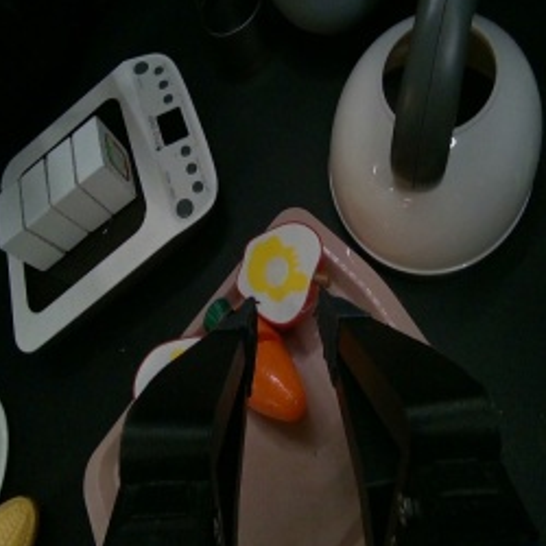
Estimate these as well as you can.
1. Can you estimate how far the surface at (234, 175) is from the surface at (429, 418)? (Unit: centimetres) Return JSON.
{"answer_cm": 23.2}
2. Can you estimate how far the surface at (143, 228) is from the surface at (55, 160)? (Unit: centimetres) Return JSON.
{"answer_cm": 7.0}
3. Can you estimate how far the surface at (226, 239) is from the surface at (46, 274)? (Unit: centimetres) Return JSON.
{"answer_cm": 13.9}
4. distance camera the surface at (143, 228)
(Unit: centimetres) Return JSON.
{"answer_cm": 24.5}
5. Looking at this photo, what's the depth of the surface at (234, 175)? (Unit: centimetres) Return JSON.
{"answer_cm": 27.9}
